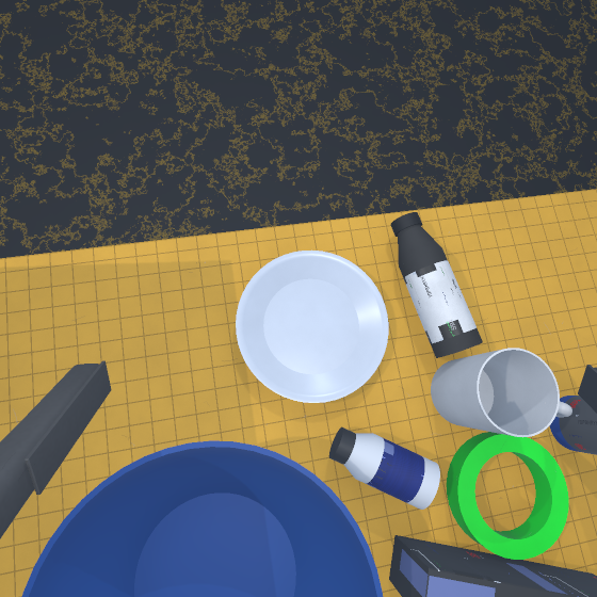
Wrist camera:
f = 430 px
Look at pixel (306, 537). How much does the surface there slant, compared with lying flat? 56 deg
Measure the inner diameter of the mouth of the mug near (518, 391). 2.7 inches
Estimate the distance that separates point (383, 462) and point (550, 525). 6.9 inches
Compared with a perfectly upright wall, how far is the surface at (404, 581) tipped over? 0 deg
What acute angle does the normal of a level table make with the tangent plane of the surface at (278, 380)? 62 deg
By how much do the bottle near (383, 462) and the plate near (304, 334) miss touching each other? 1.0 inches
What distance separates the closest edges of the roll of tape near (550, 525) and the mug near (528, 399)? 0.4 inches
